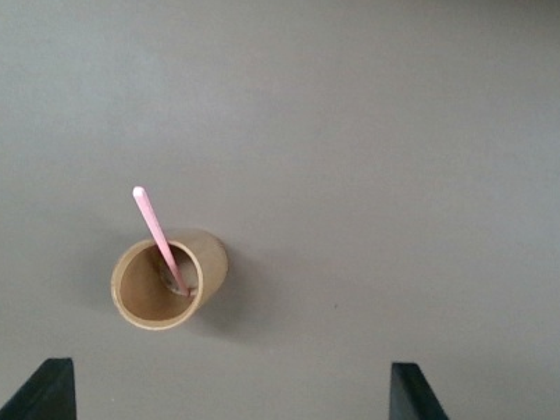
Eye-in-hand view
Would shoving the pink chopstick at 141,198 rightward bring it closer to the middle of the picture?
yes
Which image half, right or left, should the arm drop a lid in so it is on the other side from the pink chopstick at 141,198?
right
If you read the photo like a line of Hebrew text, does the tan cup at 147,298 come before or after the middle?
after
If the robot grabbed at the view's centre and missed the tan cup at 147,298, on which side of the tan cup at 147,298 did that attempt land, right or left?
right
